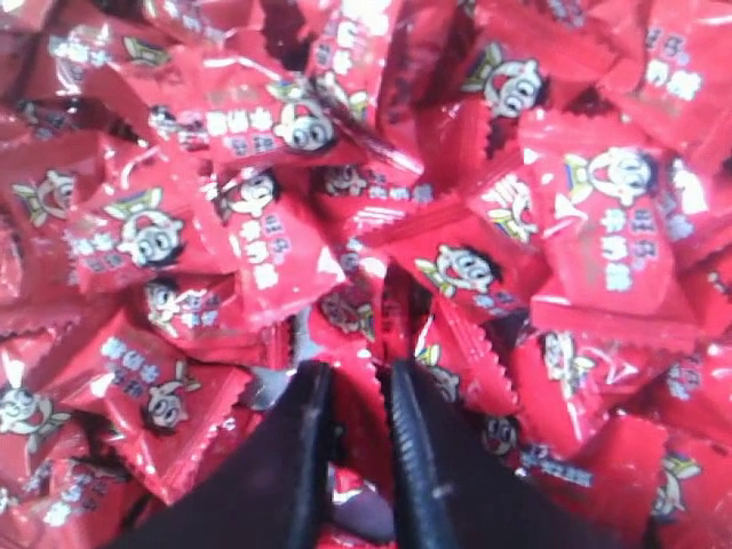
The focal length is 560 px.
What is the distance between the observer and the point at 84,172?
132mm

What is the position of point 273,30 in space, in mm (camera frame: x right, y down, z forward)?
(-18, -44, 114)

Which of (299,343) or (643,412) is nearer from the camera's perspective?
(643,412)

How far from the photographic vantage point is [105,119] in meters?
0.14

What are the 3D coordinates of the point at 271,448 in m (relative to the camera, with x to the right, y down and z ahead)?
(-0.013, 0.029, 0.082)

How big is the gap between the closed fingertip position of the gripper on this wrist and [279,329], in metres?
0.03

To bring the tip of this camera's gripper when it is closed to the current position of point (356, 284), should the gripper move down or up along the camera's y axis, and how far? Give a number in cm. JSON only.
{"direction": "up", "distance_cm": 2.5}

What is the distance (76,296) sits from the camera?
0.13 m

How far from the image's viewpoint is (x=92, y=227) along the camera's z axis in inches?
4.53

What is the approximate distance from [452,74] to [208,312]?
2.95 inches

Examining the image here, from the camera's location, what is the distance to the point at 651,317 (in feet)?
0.33

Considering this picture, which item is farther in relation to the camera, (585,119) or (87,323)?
(87,323)

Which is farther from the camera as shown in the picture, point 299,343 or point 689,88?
point 299,343

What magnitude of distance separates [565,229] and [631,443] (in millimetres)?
45

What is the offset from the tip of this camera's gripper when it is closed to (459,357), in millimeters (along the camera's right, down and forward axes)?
(20, -10, -4)

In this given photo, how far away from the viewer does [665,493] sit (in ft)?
0.36

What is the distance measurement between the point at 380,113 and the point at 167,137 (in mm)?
53

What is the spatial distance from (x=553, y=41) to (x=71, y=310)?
0.12 metres

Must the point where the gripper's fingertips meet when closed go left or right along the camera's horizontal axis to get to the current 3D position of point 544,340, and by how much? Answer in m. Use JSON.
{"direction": "right", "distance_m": 0.038}

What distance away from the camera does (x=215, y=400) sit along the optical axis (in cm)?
13.9

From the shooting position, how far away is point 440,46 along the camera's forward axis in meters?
0.10

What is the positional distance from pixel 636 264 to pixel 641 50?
0.124 ft

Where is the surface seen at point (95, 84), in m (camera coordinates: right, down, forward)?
(-0.060, -0.037, 0.127)

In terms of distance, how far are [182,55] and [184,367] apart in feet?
0.24

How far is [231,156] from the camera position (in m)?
0.11
